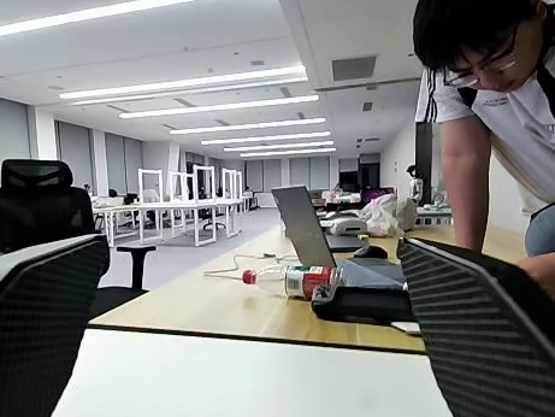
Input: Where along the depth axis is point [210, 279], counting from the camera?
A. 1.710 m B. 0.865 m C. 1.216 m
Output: B
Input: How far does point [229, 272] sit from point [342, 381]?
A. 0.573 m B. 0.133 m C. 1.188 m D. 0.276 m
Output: A
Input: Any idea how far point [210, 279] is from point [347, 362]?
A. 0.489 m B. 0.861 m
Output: A
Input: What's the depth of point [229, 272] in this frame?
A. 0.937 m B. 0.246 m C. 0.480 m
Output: A
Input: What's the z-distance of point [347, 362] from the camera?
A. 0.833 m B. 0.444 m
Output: B
